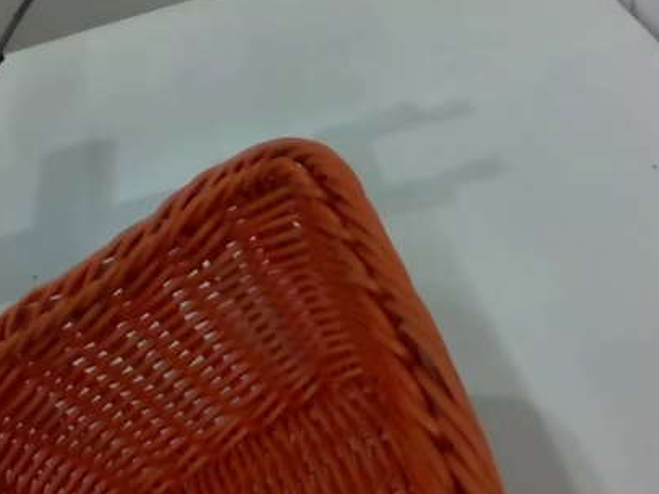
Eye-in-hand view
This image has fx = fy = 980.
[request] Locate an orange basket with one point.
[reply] (243,449)
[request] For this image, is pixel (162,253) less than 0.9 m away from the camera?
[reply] Yes
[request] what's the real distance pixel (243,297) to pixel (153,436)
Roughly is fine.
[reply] 0.07 m
